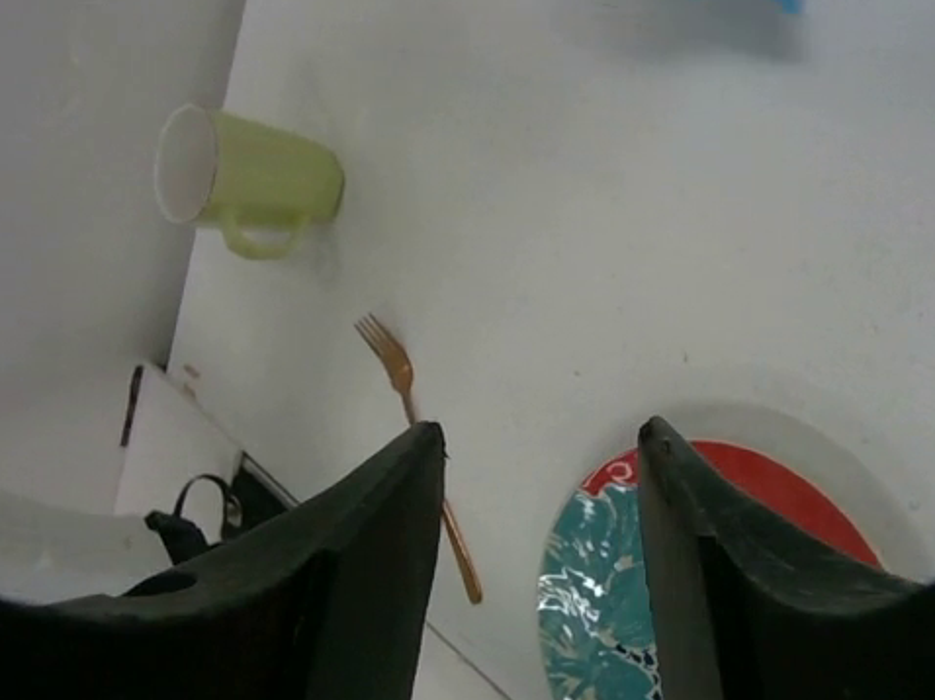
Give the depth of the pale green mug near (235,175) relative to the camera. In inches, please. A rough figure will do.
The camera is 20 in from the pale green mug near (235,175).
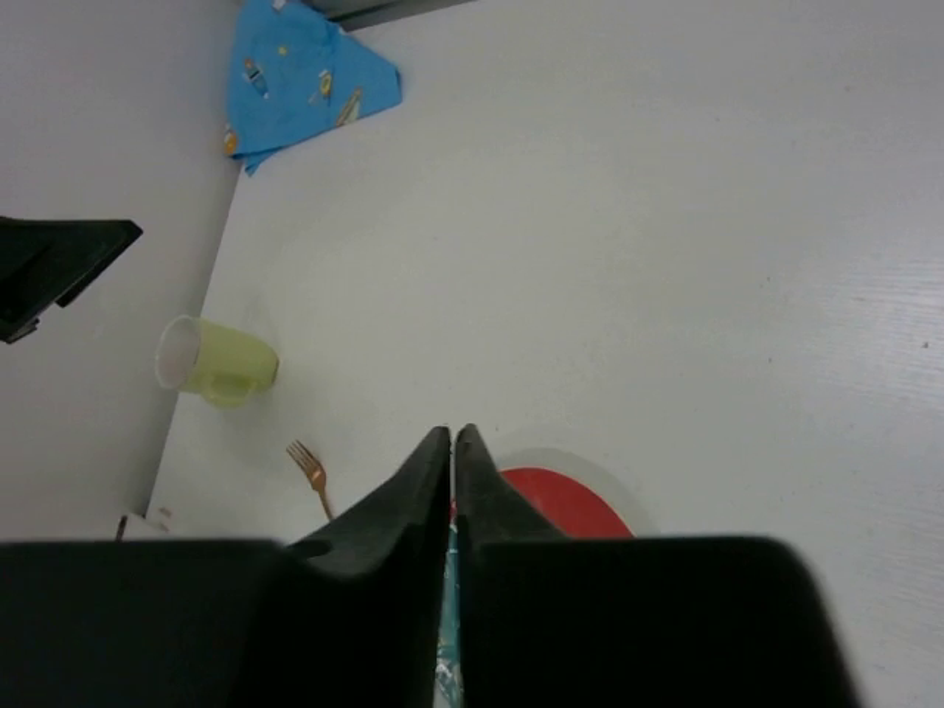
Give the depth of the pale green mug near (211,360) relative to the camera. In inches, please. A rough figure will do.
The camera is 24 in from the pale green mug near (211,360).
